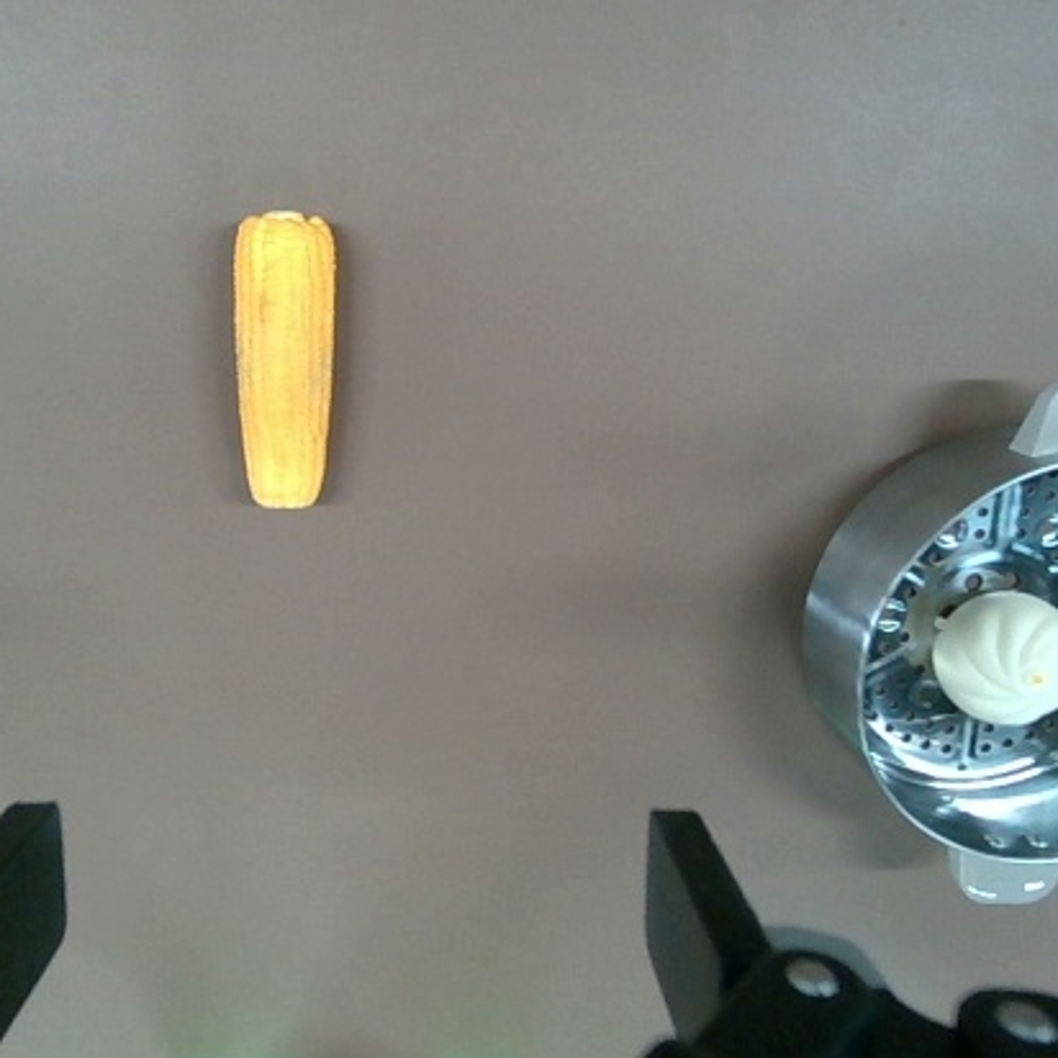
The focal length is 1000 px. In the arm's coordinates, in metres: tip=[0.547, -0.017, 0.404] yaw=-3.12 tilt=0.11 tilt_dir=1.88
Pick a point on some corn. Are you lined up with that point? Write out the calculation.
Corn: pixel (283, 250)
Going straight down, the gripper lands at: (380, 418)
Offset right in the picture ≈ -0.047 m
Offset up in the picture ≈ 0.093 m
Picture right, in the arm's axes = (cos(yaw), sin(yaw)) = (cos(-3.12), sin(-3.12)) = (-1.000, -0.022)
Picture up, in the arm's axes = (-sin(yaw), cos(yaw)) = (0.022, -1.000)
Move = offset right · picture right + offset up · picture up = -0.047 · (-1.000, -0.022) + 0.093 · (0.022, -1.000) = (0.049, -0.092) m
Target = tip + move = (0.547, -0.017) + (0.049, -0.092) = (0.596, -0.109) m
Distance to move = √(0.049² + (-0.092)²) = 0.104 m
Lined up (within 0.02 m)? 0.104 ≥ 0.02, so no
